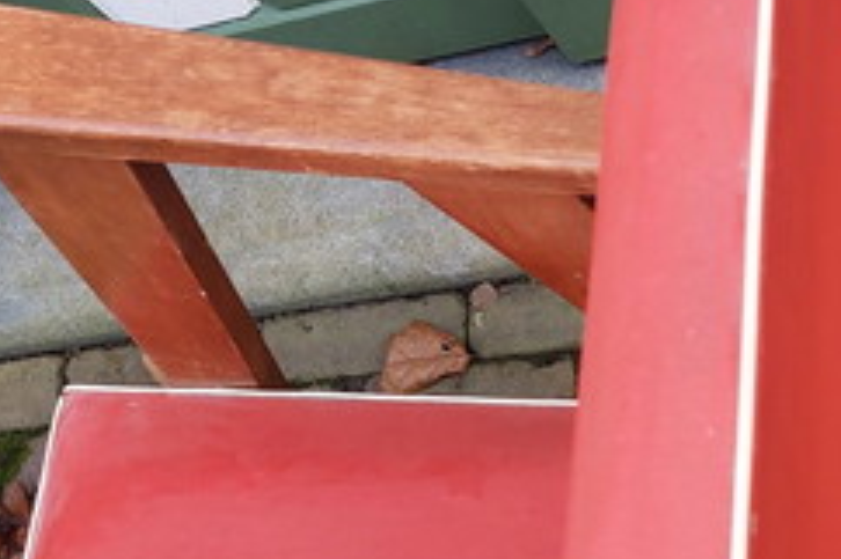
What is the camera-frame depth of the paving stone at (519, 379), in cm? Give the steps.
Edge pixels: (447, 390), (575, 390)
Actual size across the view: about 17.5 cm
Apparent size = 575 - 447 = 128 px
Focal length: about 1980 px
Depth = focal length * actual size / apparent size = 1980 * 17.5 / 128 = 270.7 cm
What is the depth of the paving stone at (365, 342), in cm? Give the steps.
Edge pixels: (271, 352), (465, 324)
Actual size across the view: about 28.0 cm
Apparent size = sqrt((465 - 271)^2 + (352 - 324)^2) = 196 px
Depth = focal length * actual size / apparent size = 1980 * 28.0 / 196 = 282.9 cm
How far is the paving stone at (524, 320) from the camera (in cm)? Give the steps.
Edge pixels: (467, 320), (581, 320)
Actual size across the view: about 15.9 cm
Apparent size = 581 - 467 = 114 px
Depth = focal length * actual size / apparent size = 1980 * 15.9 / 114 = 276.2 cm
